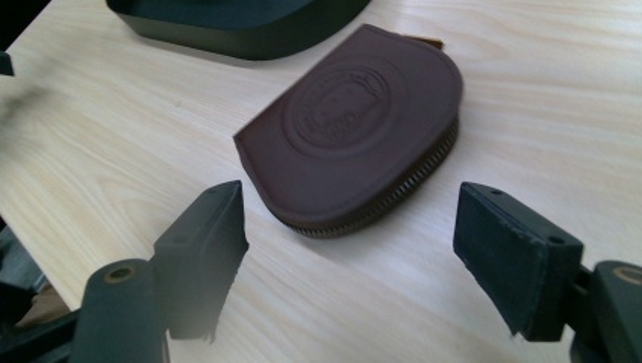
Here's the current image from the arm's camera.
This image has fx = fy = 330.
point 613,300 distance to camera - 55 millimetres
d(point 583,37, point 586,85) - 29 millimetres
camera depth of point 489,61 - 170 millimetres
point 144,135 vs point 550,34 nearer - point 550,34
camera depth of point 224,206 - 85 millimetres
point 583,37 depth estimate - 157 millimetres
